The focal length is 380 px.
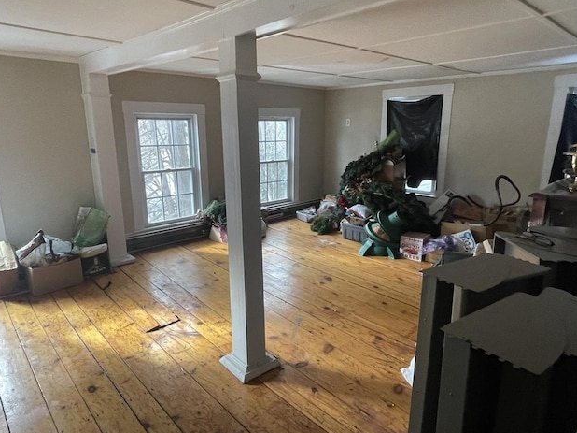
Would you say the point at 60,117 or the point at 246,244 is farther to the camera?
the point at 60,117

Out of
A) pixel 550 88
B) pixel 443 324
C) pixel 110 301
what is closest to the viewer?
pixel 443 324

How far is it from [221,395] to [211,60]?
283cm

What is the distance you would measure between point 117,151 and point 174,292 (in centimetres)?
177

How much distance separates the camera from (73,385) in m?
2.22

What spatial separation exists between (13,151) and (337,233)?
3819mm

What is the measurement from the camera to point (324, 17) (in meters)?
1.65

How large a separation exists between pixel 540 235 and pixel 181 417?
191 cm

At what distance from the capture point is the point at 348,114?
5.93 m

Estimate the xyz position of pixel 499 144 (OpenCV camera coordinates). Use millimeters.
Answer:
(2519, -861, 4496)

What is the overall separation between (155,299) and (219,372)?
4.08ft

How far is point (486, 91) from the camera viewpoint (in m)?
4.47

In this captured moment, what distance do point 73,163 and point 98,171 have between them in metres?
0.26

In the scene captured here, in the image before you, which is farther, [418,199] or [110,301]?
[418,199]

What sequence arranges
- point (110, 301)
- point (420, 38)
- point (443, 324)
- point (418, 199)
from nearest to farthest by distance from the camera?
point (443, 324) → point (420, 38) → point (110, 301) → point (418, 199)

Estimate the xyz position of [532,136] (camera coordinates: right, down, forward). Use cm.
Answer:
(275, -90, 423)

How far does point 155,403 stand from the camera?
2.08 m

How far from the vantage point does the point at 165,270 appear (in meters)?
3.94

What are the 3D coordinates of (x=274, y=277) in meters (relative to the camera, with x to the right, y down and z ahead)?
(-0.15, 0.62, 3.82)

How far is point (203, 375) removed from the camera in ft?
7.58

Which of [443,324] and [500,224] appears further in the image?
[500,224]

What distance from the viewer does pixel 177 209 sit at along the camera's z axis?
483 centimetres
